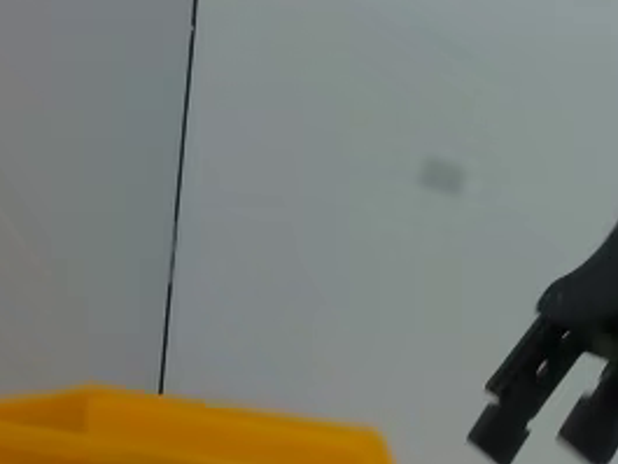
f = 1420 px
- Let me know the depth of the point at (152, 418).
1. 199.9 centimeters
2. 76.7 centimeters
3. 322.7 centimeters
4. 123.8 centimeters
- 2.
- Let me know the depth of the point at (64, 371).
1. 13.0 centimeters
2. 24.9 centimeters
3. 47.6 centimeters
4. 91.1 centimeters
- 4.
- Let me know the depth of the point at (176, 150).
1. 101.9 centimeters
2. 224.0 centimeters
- 1.
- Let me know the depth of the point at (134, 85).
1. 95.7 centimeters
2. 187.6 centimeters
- 1.
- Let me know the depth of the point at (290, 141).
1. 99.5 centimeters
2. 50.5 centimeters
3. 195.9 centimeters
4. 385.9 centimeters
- 1.
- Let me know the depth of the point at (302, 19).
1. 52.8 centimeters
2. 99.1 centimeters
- 2.
